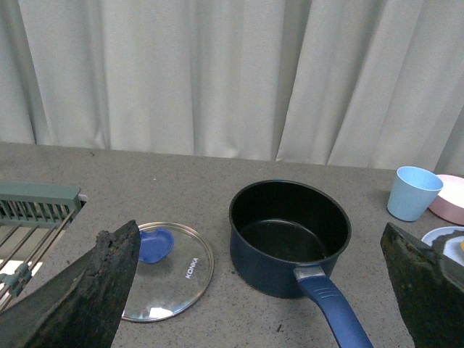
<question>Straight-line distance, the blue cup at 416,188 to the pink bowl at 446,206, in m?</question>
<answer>0.10 m</answer>
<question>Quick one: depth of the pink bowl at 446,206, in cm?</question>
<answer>54 cm</answer>
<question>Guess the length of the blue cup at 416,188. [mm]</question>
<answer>104 mm</answer>
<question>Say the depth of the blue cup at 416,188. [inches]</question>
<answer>20 in</answer>
